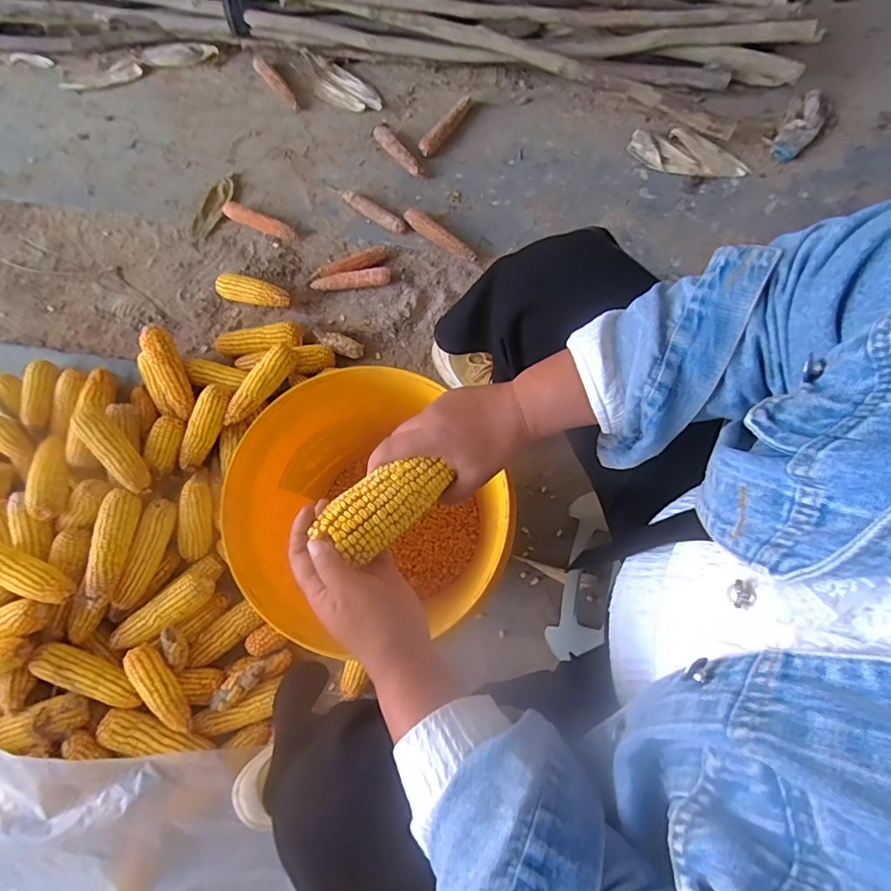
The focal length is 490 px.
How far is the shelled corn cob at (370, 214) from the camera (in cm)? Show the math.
Endpoints: (342, 192), (406, 232)
True span ≈ 14.4 cm
Apparent span = √((406 - 342)² + (232 - 192)²) = 75 px
Depth = focal length × true span / apparent span = 490 × 14.4 / 75 = 94.1 cm
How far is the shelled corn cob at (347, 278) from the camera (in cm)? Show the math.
Endpoints: (309, 286), (392, 274)
True span ≈ 15.6 cm
Apparent span = √((392 - 309)² + (286 - 274)²) = 84 px
Depth = focal length × true span / apparent span = 490 × 15.6 / 84 = 91.0 cm
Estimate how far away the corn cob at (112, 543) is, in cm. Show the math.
Endpoints: (126, 490), (94, 599)
True span ≈ 17.0 cm
Apparent span = √((126 - 94)² + (599 - 490)²) = 114 px
Depth = focal length × true span / apparent span = 490 × 17.0 / 114 = 73.1 cm
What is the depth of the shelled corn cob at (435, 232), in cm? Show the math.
Endpoints: (405, 211), (475, 261)
True span ≈ 16.4 cm
Apparent span = √((475 - 405)² + (261 - 211)²) = 86 px
Depth = focal length × true span / apparent span = 490 × 16.4 / 86 = 93.4 cm
